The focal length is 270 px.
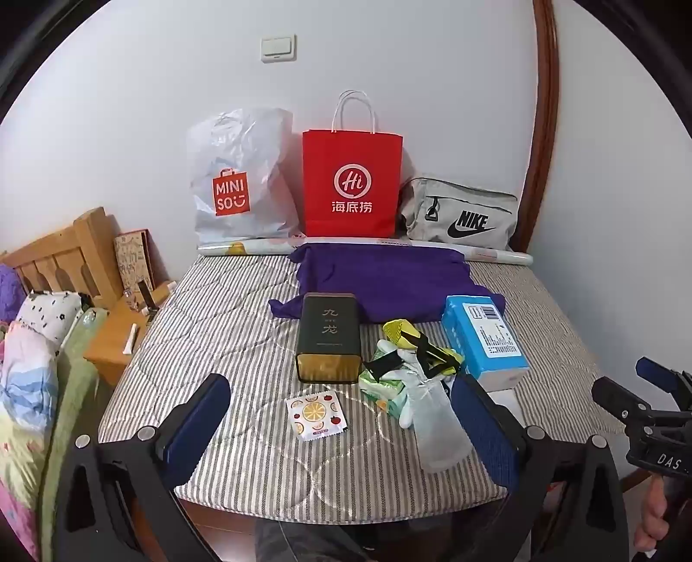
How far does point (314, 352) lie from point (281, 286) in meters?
0.238

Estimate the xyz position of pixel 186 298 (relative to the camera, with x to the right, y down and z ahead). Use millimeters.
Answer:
(-311, -3, 468)

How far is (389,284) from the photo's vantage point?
0.520 meters

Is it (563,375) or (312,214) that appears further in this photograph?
(312,214)

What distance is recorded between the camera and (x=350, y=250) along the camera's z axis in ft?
1.877

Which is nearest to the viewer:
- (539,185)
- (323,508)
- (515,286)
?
(323,508)

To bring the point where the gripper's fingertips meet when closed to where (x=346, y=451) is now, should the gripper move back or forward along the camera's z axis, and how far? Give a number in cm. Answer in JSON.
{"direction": "forward", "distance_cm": 14.0}

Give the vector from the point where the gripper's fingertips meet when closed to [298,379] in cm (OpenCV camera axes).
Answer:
(-5.7, 7.1, 20.9)

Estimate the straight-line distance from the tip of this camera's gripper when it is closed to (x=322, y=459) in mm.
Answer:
197

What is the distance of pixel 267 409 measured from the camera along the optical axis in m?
0.307

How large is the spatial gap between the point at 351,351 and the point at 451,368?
0.127 meters

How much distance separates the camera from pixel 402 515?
0.684 feet

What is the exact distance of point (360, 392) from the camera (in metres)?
0.336

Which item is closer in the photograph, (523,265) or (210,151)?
(210,151)

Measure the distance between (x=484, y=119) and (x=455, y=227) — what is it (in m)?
0.371

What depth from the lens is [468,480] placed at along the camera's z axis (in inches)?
9.23

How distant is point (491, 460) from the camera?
6.7cm

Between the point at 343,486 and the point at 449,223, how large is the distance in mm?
603

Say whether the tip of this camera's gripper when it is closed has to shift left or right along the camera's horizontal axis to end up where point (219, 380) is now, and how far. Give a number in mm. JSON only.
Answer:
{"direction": "left", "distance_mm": 49}

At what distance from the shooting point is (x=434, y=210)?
0.610 m

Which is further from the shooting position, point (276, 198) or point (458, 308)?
point (276, 198)

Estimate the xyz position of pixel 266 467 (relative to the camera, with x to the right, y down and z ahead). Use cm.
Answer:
(-8.4, 18.8, 24.7)

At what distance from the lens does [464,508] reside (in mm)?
214

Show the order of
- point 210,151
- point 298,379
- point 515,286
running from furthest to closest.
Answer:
1. point 515,286
2. point 210,151
3. point 298,379

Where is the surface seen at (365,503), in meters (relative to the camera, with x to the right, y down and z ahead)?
(0.025, 0.216, 0.220)

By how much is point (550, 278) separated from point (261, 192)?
868 millimetres

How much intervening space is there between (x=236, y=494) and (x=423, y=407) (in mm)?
232
